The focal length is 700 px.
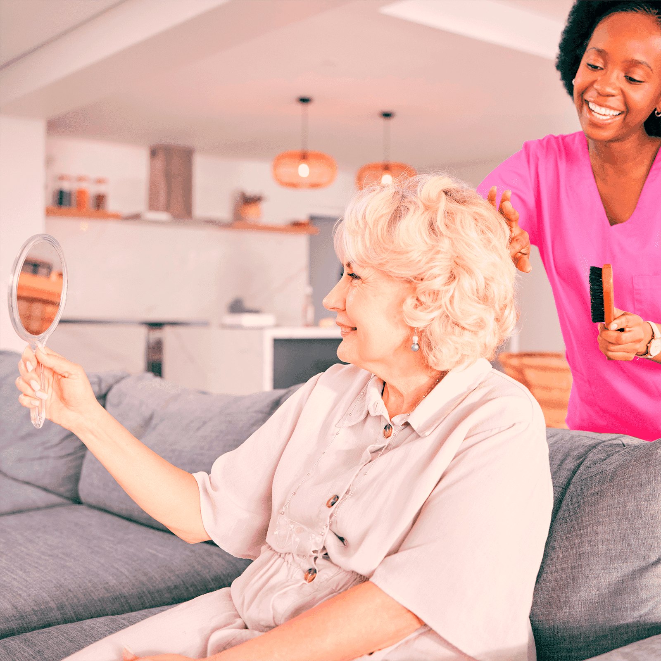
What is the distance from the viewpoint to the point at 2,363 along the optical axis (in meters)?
3.21

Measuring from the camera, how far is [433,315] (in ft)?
3.59

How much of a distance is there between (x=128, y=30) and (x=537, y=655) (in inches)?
148

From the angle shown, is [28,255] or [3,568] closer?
[28,255]

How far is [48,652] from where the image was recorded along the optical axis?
135 centimetres

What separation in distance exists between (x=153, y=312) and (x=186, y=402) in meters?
5.05

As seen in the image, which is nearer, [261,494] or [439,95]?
[261,494]

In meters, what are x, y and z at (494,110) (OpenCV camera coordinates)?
(1.33, -1.78, 5.70)

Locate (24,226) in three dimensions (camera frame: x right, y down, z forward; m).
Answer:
(-2.32, -0.79, 5.34)

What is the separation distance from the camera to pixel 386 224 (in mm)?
1115

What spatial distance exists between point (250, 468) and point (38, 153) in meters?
4.89

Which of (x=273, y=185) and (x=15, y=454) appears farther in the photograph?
(x=273, y=185)

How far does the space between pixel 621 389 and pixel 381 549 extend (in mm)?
657

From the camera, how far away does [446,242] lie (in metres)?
1.09

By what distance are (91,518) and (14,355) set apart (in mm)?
1350

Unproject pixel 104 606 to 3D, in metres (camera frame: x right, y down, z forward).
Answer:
(-0.54, 0.66, 1.68)

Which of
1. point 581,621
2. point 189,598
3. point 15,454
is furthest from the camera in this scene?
point 15,454

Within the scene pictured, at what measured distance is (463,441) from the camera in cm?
100

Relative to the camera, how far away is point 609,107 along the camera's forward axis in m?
1.30

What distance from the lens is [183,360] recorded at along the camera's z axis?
20.8 ft

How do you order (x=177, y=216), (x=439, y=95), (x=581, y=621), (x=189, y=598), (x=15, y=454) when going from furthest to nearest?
(x=177, y=216), (x=439, y=95), (x=15, y=454), (x=189, y=598), (x=581, y=621)

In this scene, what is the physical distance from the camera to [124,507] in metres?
2.21

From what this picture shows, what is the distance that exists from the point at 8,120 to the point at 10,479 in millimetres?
3588
